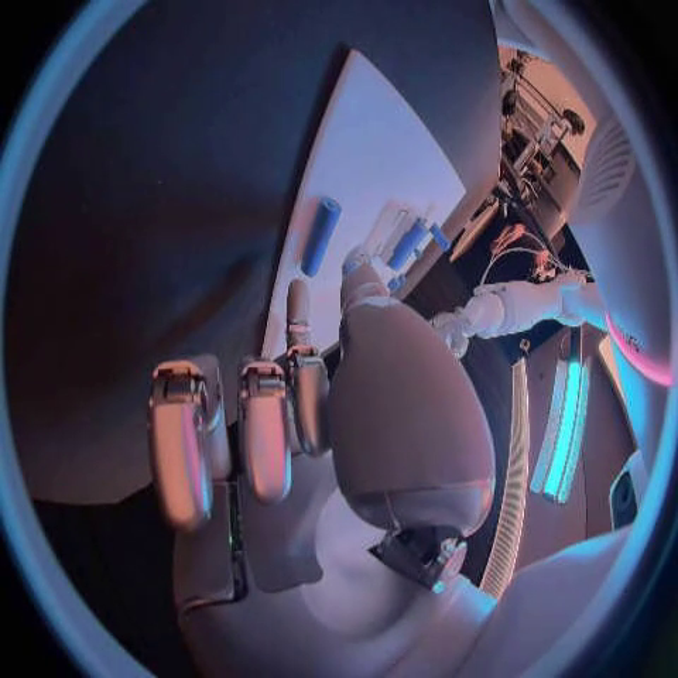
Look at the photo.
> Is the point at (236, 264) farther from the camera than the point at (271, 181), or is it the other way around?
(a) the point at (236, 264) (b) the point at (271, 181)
(a) the point at (236, 264)
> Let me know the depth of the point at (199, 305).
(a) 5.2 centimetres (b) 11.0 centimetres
(b) 11.0 centimetres
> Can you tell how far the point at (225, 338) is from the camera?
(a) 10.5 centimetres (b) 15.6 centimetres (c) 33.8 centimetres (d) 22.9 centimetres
(b) 15.6 centimetres
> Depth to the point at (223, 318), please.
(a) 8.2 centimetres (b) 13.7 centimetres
(b) 13.7 centimetres
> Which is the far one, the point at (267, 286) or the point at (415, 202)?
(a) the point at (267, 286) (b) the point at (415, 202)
(b) the point at (415, 202)
